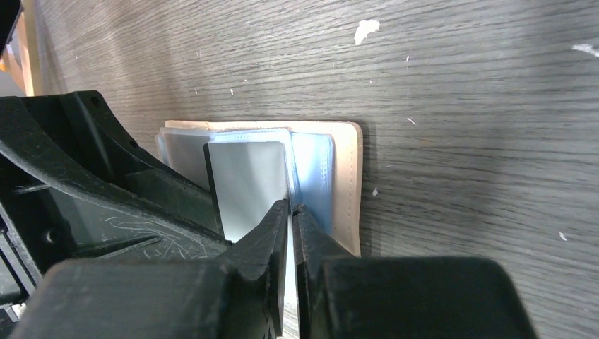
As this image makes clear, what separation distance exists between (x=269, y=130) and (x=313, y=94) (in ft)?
0.10

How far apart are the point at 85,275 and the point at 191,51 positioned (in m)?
0.17

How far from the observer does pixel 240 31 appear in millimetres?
150

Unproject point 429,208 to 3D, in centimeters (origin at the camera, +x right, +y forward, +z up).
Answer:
(5.0, 11.4, -1.3)

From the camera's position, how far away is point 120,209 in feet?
0.44

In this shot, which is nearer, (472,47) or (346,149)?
(472,47)

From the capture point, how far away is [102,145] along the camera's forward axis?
0.17m

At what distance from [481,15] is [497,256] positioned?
7.7cm

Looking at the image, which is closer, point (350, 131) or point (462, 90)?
point (462, 90)

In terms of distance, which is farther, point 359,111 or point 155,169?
point 155,169

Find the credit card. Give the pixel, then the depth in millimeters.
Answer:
[248, 183], 162 millimeters

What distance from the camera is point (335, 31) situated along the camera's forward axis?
11.8cm

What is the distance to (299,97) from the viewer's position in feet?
0.45

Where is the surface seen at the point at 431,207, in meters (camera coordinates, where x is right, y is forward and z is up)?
(0.050, 0.113, -0.013)

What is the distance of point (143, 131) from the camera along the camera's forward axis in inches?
9.83

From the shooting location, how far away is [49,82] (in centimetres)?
37.9

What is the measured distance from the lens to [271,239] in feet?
0.32

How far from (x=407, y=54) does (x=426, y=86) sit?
13 millimetres
